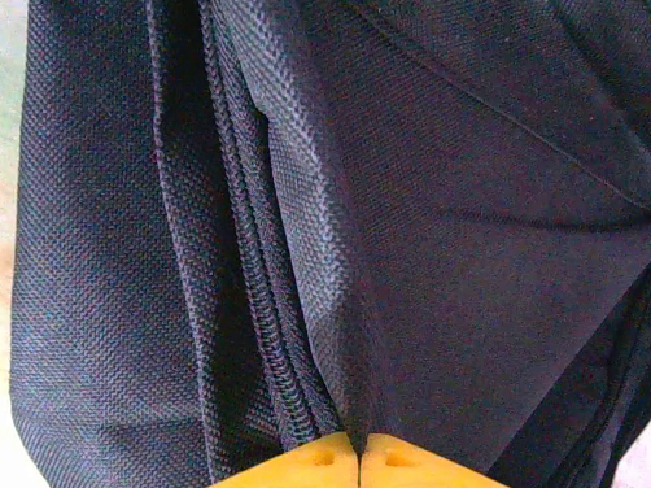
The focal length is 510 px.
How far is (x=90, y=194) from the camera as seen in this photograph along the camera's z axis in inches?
4.33

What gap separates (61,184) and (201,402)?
2.15 inches

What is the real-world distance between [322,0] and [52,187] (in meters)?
0.07

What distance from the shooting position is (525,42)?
16.8 cm

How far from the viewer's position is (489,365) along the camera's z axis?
0.18 m

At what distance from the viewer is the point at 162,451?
11.0 centimetres

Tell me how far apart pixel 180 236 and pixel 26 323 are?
4.3cm

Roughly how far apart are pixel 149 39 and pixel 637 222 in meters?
0.23

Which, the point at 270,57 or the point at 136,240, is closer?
the point at 270,57

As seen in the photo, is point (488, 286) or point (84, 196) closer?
point (84, 196)

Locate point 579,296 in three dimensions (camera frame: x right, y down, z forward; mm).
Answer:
(108, 22, 211)

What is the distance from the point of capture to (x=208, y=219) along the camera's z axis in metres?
0.10

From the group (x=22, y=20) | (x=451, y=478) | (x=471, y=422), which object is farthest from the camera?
(x=471, y=422)

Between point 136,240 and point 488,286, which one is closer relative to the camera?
point 136,240

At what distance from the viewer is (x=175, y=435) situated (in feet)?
0.36

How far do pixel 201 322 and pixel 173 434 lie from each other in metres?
0.03

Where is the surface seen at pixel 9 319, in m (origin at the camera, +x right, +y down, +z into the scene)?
(-0.079, 0.019, 0.130)

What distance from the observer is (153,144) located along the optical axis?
0.11 meters

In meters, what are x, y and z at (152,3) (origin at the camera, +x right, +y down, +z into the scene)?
(-0.034, -0.047, 0.104)

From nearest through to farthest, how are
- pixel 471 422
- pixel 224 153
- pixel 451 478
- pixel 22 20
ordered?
pixel 451 478 → pixel 224 153 → pixel 22 20 → pixel 471 422

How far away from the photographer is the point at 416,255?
15.2 centimetres

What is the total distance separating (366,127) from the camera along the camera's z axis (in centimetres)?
13.7

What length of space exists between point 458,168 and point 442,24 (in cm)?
4.2
